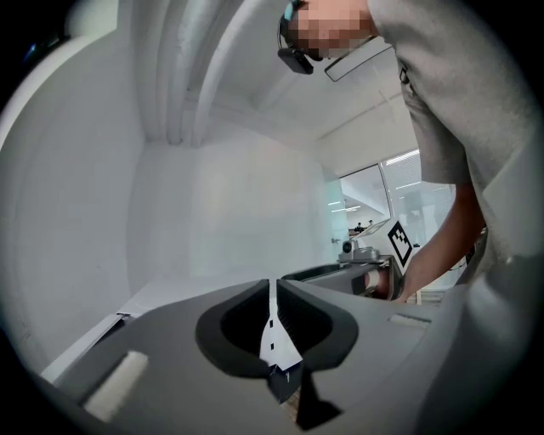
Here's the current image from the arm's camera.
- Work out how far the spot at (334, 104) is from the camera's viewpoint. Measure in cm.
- Looks like 183.0 cm.
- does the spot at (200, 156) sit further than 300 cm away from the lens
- no
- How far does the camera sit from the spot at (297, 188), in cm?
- The depth is 171.6 cm.
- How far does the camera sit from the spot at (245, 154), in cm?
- 137.4 cm or so.
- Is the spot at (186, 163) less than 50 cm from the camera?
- no
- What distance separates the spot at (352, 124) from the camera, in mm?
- The spot at (352, 124) sits about 2208 mm away.
